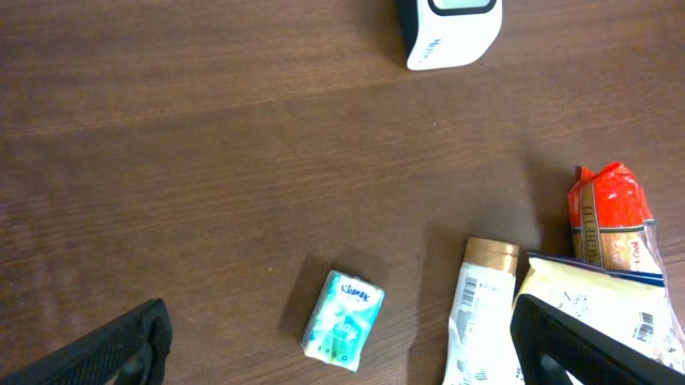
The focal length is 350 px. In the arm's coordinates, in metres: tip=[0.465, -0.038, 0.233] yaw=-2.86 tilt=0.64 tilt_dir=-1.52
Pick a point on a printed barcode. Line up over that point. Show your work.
Printed barcode: at (469, 287)
Spot straight below the gripper: (298, 269)
Gap right in the picture ≈ 0.163 m
Gap up in the picture ≈ -0.016 m
Picture right, in the arm's axes = (cos(yaw), sin(yaw)) = (cos(-2.86), sin(-2.86)) = (-0.961, -0.278)
Picture up, in the arm's axes = (-sin(yaw), cos(yaw)) = (0.278, -0.961)
Move = gap right * picture right + gap up * picture up = 0.163 * (-0.961, -0.278) + (-0.016) * (0.278, -0.961) = (-0.161, -0.030) m
New position = tip + move = (0.465, -0.038) + (-0.161, -0.030) = (0.304, -0.068) m
Distance to move = sqrt((-0.161)^2 + (-0.030)^2) = 0.164 m
Already lined up (within 0.02 m)? 0.164 >= 0.02, so no
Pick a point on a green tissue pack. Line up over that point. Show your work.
Green tissue pack: at (350, 298)
Spot straight below the gripper: (298, 269)
Gap right in the picture ≈ 0.045 m
Gap up in the picture ≈ -0.024 m
Picture right, in the arm's axes = (cos(yaw), sin(yaw)) = (cos(-2.86), sin(-2.86)) = (-0.961, -0.278)
Picture up, in the arm's axes = (-sin(yaw), cos(yaw)) = (0.278, -0.961)
Move = gap right * picture right + gap up * picture up = 0.045 * (-0.961, -0.278) + (-0.024) * (0.278, -0.961) = (-0.050, 0.011) m
New position = tip + move = (0.465, -0.038) + (-0.050, 0.011) = (0.415, -0.027) m
Distance to move = sqrt((-0.050)^2 + 0.011^2) = 0.051 m
Already lined up (within 0.02 m)? 0.051 >= 0.02, so no
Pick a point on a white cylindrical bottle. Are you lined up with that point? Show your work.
White cylindrical bottle: at (482, 354)
Spot straight below the gripper: (298, 269)
Gap right in the picture ≈ 0.170 m
Gap up in the picture ≈ -0.077 m
Picture right, in the arm's axes = (cos(yaw), sin(yaw)) = (cos(-2.86), sin(-2.86)) = (-0.961, -0.278)
Picture up, in the arm's axes = (-sin(yaw), cos(yaw)) = (0.278, -0.961)
Move = gap right * picture right + gap up * picture up = 0.170 * (-0.961, -0.278) + (-0.077) * (0.278, -0.961) = (-0.185, 0.027) m
New position = tip + move = (0.465, -0.038) + (-0.185, 0.027) = (0.280, -0.011) m
Distance to move = sqrt((-0.185)^2 + 0.027^2) = 0.187 m
Lined up (within 0.02 m)? 0.187 >= 0.02, so no
